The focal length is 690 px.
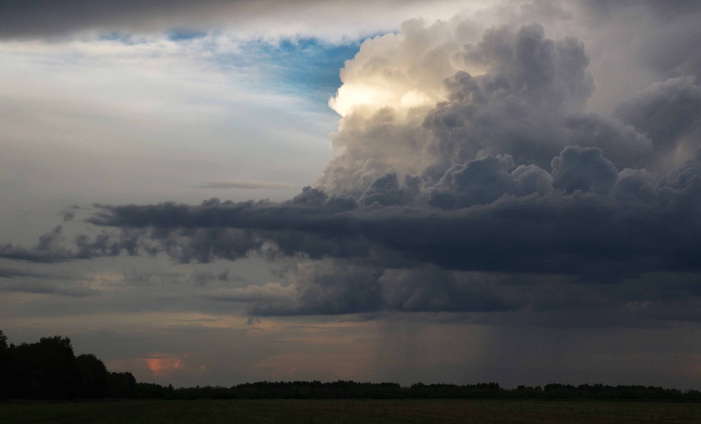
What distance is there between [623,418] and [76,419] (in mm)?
59163

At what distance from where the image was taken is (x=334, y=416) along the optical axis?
75.2m

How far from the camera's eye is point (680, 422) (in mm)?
69750

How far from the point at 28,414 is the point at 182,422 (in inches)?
967

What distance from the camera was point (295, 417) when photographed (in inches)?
2891

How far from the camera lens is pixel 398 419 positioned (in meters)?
70.8

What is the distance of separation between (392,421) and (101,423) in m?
27.3

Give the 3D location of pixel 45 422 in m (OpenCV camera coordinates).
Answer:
(-28.18, 19.45, 63.62)

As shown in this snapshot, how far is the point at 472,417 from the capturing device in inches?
2899

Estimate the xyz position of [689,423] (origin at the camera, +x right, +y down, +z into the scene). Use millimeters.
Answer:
(33189, 20725, 67438)

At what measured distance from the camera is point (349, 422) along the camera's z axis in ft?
204

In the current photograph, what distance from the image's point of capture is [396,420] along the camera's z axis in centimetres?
6812

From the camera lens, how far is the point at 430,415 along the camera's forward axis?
77.2m

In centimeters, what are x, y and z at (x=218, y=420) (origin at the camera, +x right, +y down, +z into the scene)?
(-1293, 2050, 6762)

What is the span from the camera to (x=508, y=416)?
77.9 meters
